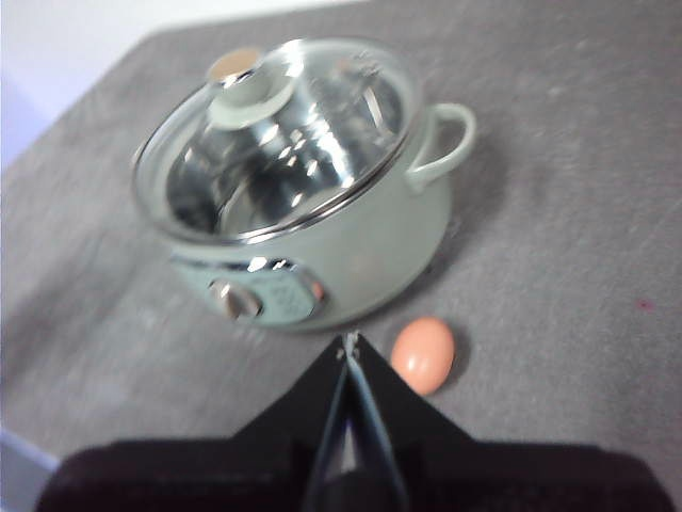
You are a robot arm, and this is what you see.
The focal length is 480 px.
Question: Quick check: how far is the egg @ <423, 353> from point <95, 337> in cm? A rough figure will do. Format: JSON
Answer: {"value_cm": 35}

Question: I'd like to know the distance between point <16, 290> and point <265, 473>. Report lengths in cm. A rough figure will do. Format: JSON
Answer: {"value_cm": 66}

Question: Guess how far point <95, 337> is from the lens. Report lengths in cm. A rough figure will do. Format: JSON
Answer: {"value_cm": 49}

